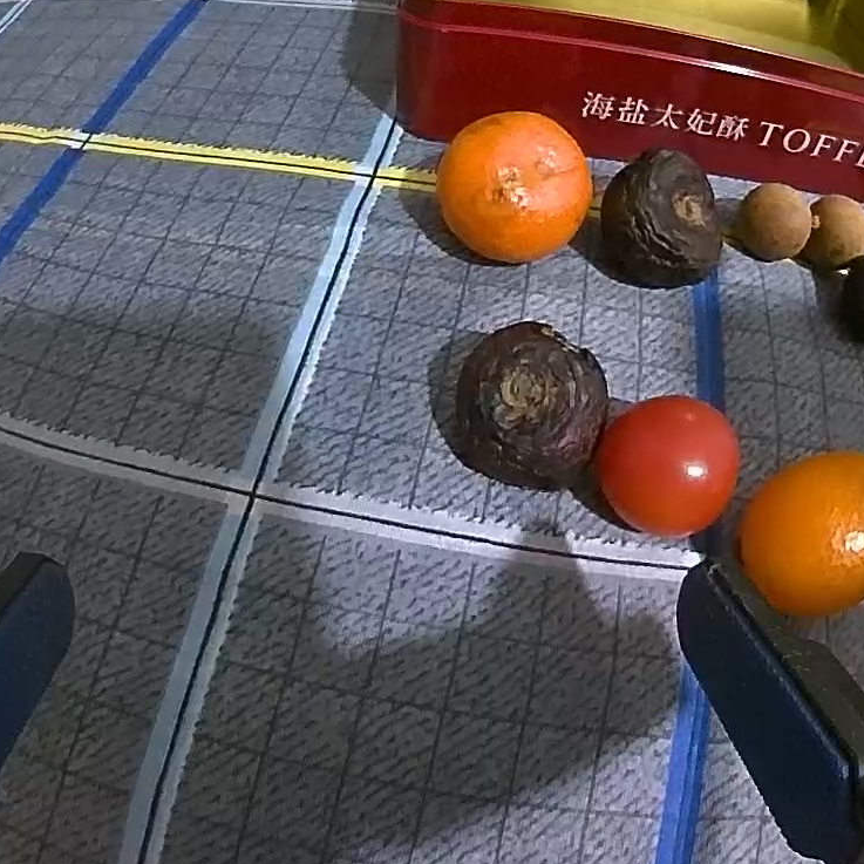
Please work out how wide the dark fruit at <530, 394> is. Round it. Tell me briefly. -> Looks like 3 cm.
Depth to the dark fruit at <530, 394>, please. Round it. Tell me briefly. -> That's 15 cm.
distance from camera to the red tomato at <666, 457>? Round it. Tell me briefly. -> Roughly 14 cm.
